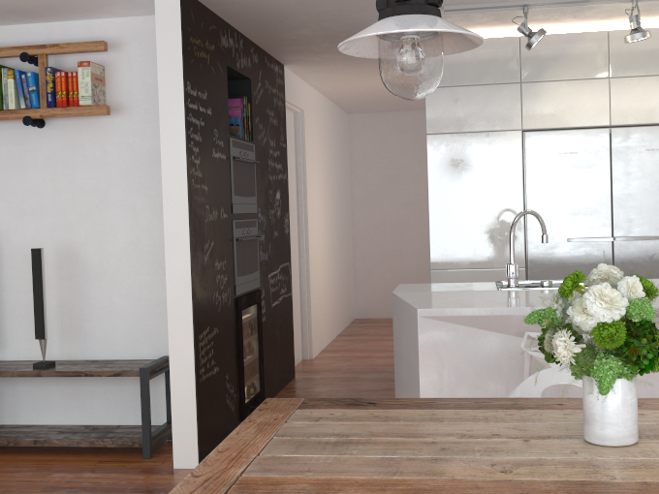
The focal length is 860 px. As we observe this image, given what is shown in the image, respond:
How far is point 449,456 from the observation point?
2051 mm

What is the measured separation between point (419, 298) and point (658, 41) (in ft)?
8.71

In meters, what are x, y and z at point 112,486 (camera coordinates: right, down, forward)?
(-1.07, 1.19, 4.29)

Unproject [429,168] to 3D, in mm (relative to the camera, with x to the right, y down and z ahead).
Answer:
(675, -531, 5764)

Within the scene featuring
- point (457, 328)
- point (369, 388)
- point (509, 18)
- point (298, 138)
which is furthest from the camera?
point (298, 138)

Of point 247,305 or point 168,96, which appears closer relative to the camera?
point 168,96

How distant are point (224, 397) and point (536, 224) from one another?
233 cm

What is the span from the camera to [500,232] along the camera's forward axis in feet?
18.7

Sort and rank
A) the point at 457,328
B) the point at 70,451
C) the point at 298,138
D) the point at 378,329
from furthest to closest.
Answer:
the point at 378,329 > the point at 298,138 > the point at 70,451 > the point at 457,328

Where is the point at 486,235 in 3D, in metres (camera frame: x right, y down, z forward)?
(1.05, -0.07, 5.72)

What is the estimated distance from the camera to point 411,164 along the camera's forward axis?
34.0 ft

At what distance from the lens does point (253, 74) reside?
19.3ft

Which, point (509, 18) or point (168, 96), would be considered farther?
point (509, 18)

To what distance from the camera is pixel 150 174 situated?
507 cm

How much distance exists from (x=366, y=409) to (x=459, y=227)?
3325 millimetres

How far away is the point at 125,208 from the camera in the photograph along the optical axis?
5105 millimetres

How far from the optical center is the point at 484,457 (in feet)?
6.68

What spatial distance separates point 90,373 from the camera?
4821 mm

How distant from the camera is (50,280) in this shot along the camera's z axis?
17.1 feet

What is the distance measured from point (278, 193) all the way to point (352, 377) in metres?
1.59

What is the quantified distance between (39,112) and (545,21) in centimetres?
319

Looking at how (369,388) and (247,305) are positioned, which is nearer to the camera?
(247,305)

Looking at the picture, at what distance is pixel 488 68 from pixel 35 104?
286cm
